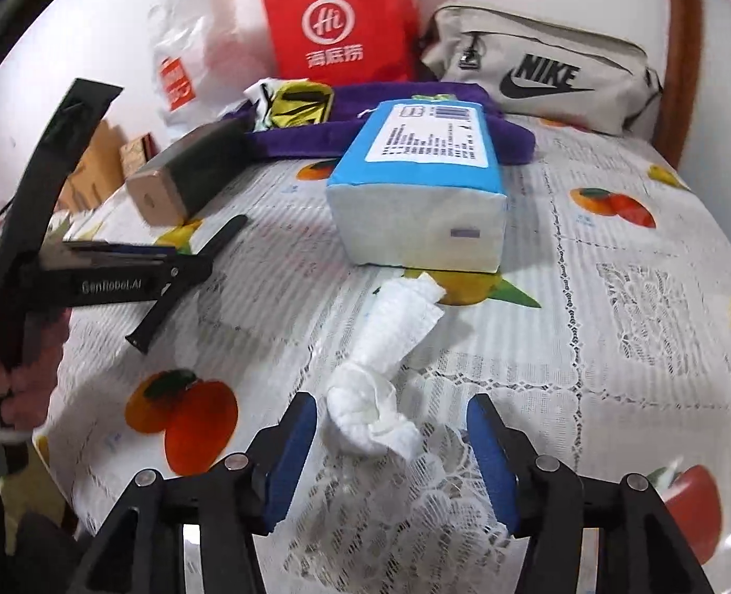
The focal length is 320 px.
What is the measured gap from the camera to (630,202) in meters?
0.208

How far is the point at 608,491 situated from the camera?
0.053 metres

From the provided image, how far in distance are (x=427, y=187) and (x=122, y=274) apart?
147mm

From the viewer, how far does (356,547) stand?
88 mm

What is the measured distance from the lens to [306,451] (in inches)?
3.75

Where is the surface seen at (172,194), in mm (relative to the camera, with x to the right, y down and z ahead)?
(-177, -95, 246)

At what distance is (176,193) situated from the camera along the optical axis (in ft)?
0.815

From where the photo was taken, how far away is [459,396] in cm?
12.4

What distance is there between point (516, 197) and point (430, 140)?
0.316 ft

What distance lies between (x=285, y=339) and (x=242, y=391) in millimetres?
35

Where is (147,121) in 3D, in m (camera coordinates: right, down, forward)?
(-0.649, -0.522, 0.684)

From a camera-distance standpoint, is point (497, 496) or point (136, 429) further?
point (136, 429)

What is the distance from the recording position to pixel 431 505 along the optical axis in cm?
9.5

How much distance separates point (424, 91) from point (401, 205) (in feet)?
1.149

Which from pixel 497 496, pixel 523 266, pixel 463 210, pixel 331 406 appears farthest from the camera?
pixel 523 266

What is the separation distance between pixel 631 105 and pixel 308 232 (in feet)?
1.703

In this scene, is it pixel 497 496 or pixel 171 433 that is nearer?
pixel 497 496

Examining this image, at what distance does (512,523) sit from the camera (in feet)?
0.181

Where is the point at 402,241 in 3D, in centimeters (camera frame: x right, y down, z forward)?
(1.9, -3.0, 17.0)

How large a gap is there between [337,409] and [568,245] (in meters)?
0.173

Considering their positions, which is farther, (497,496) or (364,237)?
(364,237)

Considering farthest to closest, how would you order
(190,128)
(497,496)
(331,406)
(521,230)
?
(190,128) → (521,230) → (331,406) → (497,496)

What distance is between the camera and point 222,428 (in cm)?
13.0
